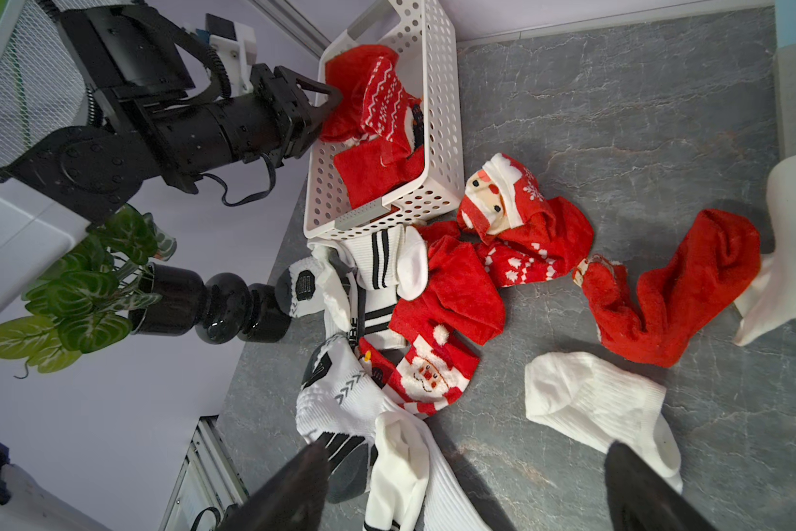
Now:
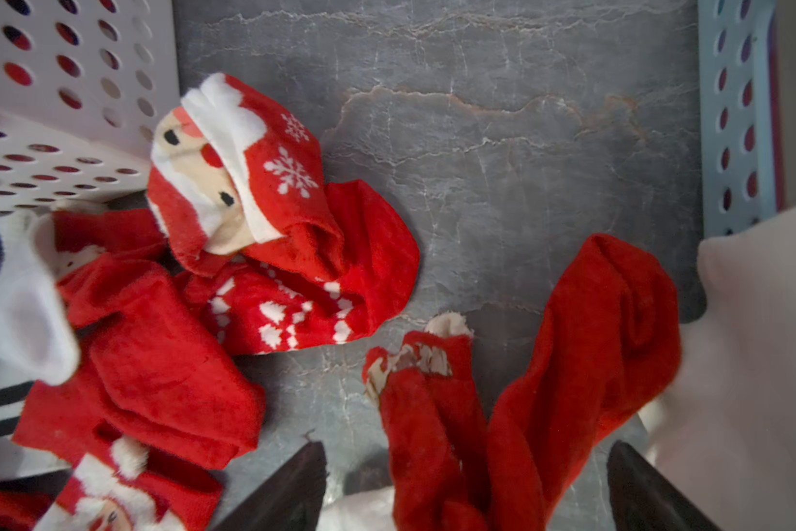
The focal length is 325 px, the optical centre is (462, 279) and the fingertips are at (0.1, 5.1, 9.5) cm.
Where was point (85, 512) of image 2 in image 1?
[416, 364]
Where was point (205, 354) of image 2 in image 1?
[484, 280]
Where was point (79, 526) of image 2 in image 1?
[414, 369]
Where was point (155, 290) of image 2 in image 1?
[465, 250]
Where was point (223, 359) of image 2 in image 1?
[491, 283]
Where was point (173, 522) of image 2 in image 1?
[456, 371]
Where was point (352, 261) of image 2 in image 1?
[557, 235]
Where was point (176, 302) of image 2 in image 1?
[474, 254]
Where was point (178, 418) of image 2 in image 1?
[469, 312]
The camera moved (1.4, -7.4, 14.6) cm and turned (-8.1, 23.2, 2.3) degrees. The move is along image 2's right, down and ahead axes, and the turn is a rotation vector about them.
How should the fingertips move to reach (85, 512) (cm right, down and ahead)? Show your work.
Match in image 1: (416, 364)
Lens distortion: small
Corrected for the turn = (416, 364) rotated by (8.1, -23.2, -2.3) degrees = (272, 330)
Shift in x = 272 - 85 = 187 px
Pixels from centre = 272 - 462 = -190 px
Depth = (focal length · move right - pixels from centre · move ahead) / shift = (325 · 1.4 - (-190) · 14.6) / 187 = (455 - (-2774)) / 187 = 3229 / 187 = 17.3 cm
Right of the camera ≈ -20.1 cm
Down from the camera ≈ 11.6 cm
From the fingertips = (right, down, depth) - fingertips = (-20.1, 11.6, 17.3) - (0.1, 5.1, 9.5) = (-20.2, 6.5, 7.8) cm
Between the fingers? no
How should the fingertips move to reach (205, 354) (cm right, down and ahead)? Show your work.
Match in image 1: (484, 280)
Lens distortion: small
Corrected for the turn = (484, 280) rotated by (8.1, -23.2, -2.3) degrees = (346, 234)
Shift in x = 346 - 205 = 141 px
Pixels from centre = 346 - 462 = -116 px
Depth = (focal length · move right - pixels from centre · move ahead) / shift = (325 · 1.4 - (-116) · 14.6) / 141 = (455 - (-1693.6)) / 141 = 2148.6 / 141 = 15.2 cm
Right of the camera ≈ -12.1 cm
Down from the camera ≈ 3.3 cm
From the fingertips = (right, down, depth) - fingertips = (-12.1, 3.3, 15.2) - (0.1, 5.1, 9.5) = (-12.2, -1.8, 5.7) cm
Between the fingers? no
